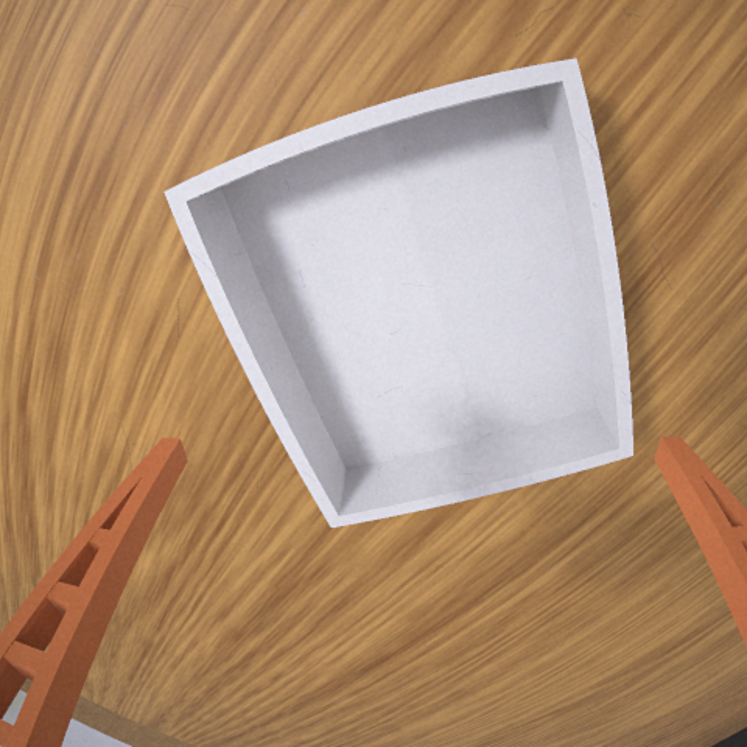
The left/right gap between the gripper fingers and the tray seen at column 425, row 293 measures 0.2 centimeters to the right.
Relative to my fingers, the spot at pixel column 646, row 567 is on my right.
The fingertips would draw level with the tray seen at column 425, row 293 after a forward move of 8.5 centimeters.
